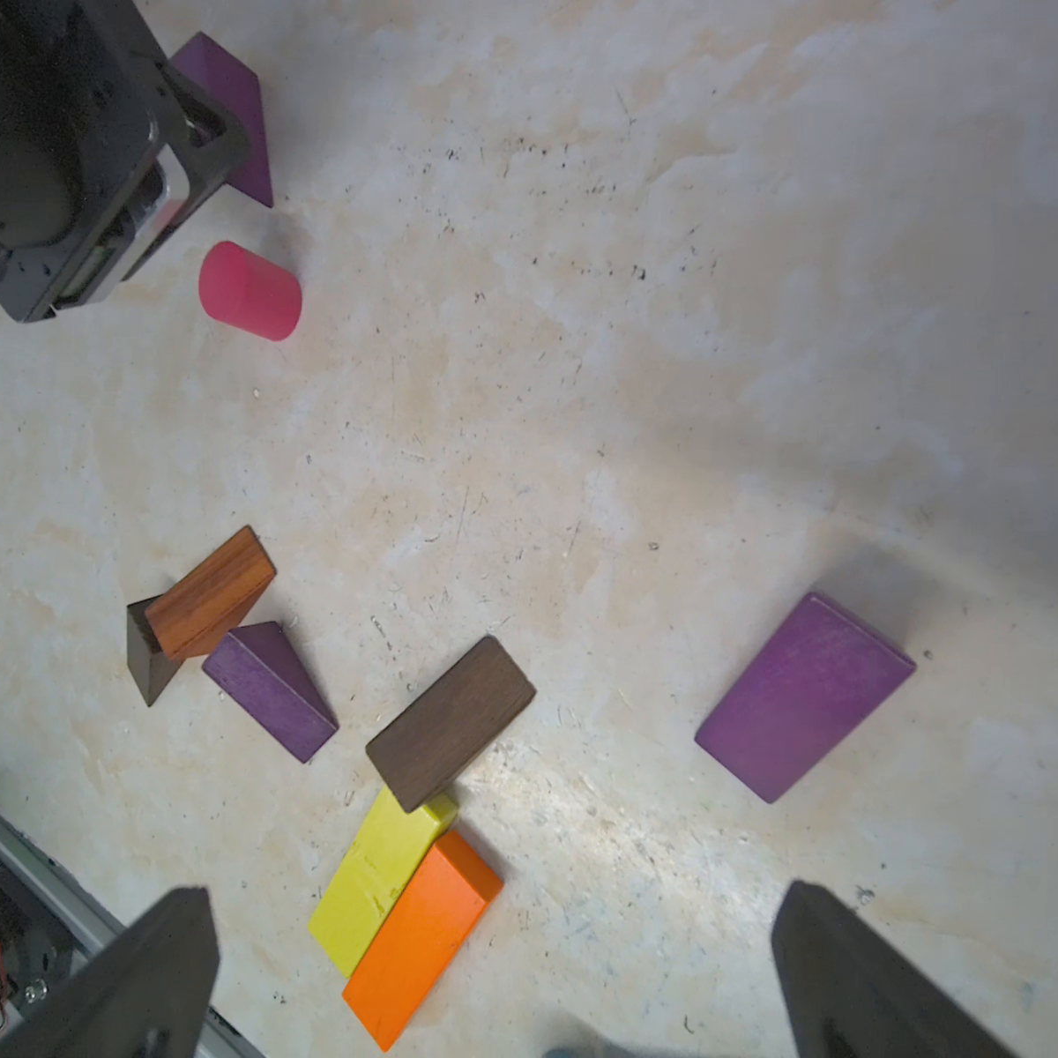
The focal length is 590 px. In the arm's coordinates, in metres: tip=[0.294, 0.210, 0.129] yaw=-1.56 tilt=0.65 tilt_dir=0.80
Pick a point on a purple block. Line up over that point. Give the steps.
Purple block: at (825, 670)
Where the gripper would land: (669, 716)
Error right in the image ≈ 0.045 m
Error up in the image ≈ 0.023 m
Image right, in the arm's axes = (cos(yaw), sin(yaw)) = (cos(-1.56), sin(-1.56)) = (0.011, -1.000)
Image up, in the arm's axes = (-sin(yaw), cos(yaw)) = (1.000, 0.011)
Move = error right × image right + error up × image up = 0.045 × (0.011, -1.000) + 0.023 × (1.000, 0.011) = (0.023, -0.045) m
New position = tip + move = (0.294, 0.210) + (0.023, -0.045) = (0.317, 0.165) m
Length of the move = √(0.023² + (-0.045)²) = 0.051 m
Already lined up (within 0.02 m)? 0.051 ≥ 0.02, so no
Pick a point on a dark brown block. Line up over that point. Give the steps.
Dark brown block: at (479, 696)
Where the gripper would land: (669, 716)
Error right in the image ≈ -0.069 m
Error up in the image ≈ 0.000 m
Image right, in the arm's axes = (cos(yaw), sin(yaw)) = (cos(-1.56), sin(-1.56)) = (0.011, -1.000)
Image up, in the arm's axes = (-sin(yaw), cos(yaw)) = (1.000, 0.011)
Move = error right × image right + error up × image up = -0.069 × (0.011, -1.000) + 0.000 × (1.000, 0.011) = (-0.001, 0.069) m
New position = tip + move = (0.294, 0.210) + (-0.001, 0.069) = (0.293, 0.279) m
Length of the move = √((-0.001)² + 0.069²) = 0.069 m
Already lined up (within 0.02 m)? 0.069 ≥ 0.02, so no
